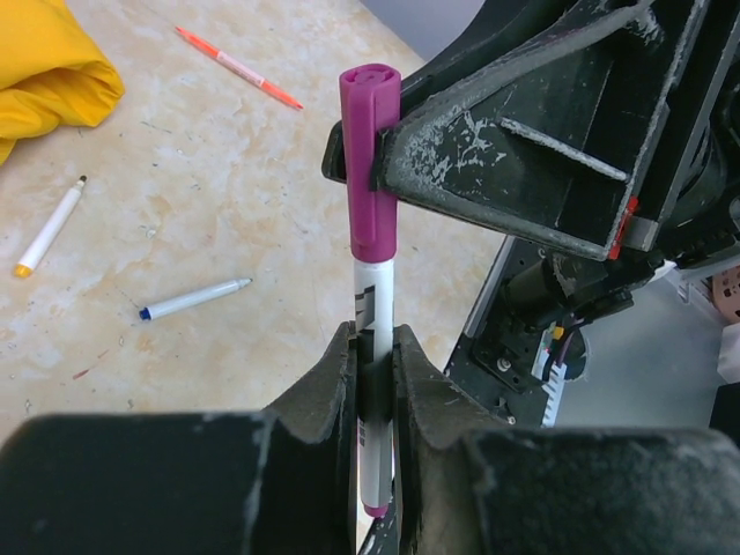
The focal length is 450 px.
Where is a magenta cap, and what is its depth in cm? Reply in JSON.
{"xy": [368, 87], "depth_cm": 8.4}
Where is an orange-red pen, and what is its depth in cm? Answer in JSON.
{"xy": [193, 39], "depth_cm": 43.2}
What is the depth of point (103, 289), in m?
0.308
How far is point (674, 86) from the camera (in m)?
0.127
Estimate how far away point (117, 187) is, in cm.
34.2
